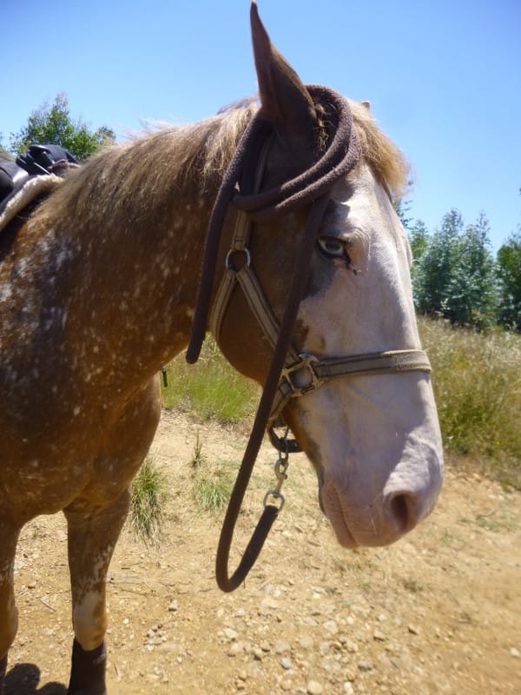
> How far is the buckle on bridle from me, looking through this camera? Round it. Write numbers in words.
sixty-five centimetres
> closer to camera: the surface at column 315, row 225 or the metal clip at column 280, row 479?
the surface at column 315, row 225
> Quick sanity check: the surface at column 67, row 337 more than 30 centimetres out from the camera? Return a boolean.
true
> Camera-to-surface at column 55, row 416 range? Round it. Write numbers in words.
seventy-eight centimetres
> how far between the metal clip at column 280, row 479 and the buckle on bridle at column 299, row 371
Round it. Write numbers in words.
seventeen centimetres
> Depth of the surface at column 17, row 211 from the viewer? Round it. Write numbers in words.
eighty-seven centimetres
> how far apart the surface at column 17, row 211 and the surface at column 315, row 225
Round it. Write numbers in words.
fifty-one centimetres
